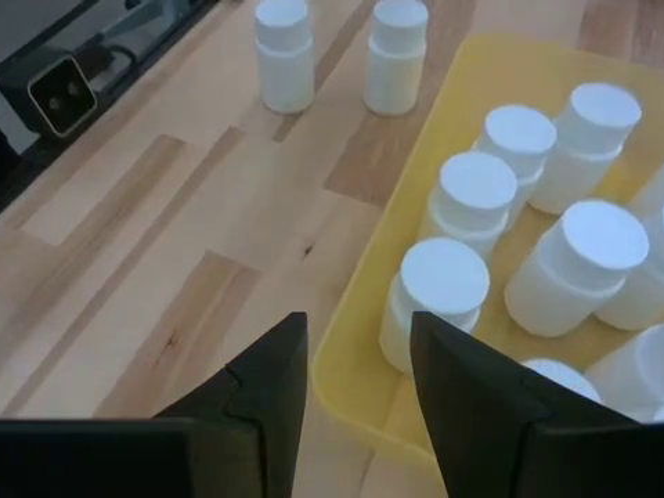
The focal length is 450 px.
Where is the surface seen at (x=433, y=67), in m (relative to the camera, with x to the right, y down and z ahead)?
(0.083, -0.149, 0.372)

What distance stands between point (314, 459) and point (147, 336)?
0.362 ft

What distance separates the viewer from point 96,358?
234 millimetres

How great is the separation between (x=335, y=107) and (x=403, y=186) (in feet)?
0.503

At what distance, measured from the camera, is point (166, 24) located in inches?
15.87

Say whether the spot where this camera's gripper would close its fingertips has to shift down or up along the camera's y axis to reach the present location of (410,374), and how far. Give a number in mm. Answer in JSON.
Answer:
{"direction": "down", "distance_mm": 43}

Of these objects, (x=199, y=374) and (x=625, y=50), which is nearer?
(x=199, y=374)

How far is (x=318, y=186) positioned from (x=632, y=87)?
199mm

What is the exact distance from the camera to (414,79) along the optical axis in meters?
0.319

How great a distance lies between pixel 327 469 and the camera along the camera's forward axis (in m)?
0.207

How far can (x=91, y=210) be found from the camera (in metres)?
0.288

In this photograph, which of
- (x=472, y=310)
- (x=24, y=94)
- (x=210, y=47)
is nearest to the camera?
(x=472, y=310)

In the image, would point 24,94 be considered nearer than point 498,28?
Yes

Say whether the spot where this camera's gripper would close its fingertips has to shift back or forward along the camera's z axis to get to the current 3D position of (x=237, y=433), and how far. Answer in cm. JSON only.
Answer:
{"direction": "back", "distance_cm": 6.1}

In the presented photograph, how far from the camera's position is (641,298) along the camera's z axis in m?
0.218

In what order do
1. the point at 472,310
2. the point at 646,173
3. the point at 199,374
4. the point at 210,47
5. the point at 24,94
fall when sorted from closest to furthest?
the point at 472,310 < the point at 199,374 < the point at 24,94 < the point at 646,173 < the point at 210,47

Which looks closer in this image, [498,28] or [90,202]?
[90,202]

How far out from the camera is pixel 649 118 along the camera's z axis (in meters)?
0.285

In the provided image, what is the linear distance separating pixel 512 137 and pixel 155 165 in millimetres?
229

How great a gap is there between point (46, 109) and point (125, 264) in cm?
12.5

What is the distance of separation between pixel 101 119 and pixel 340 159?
7.29 inches

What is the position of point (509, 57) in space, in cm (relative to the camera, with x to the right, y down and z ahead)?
(11.1, -11.9, 28.4)

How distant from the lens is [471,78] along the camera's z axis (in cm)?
28.4

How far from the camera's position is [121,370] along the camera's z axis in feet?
0.758

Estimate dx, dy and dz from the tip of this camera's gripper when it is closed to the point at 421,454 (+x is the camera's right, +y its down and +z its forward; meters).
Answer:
(0.023, 0.051, 0.044)

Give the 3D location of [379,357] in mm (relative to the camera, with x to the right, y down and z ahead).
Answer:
(25, 57, 236)

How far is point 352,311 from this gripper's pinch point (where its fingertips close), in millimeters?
79
